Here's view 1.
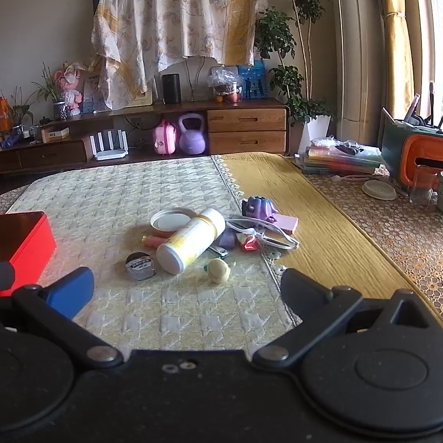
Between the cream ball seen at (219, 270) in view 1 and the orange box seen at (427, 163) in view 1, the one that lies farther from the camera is the orange box.
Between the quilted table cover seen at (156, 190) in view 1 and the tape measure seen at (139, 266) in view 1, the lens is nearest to the tape measure.
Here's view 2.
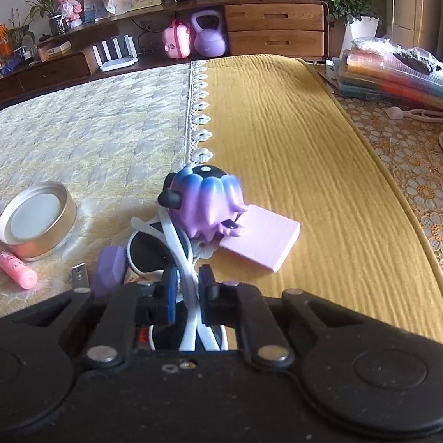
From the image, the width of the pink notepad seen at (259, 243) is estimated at 3.6 cm.
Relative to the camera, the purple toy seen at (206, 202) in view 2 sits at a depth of 17.1 cm.
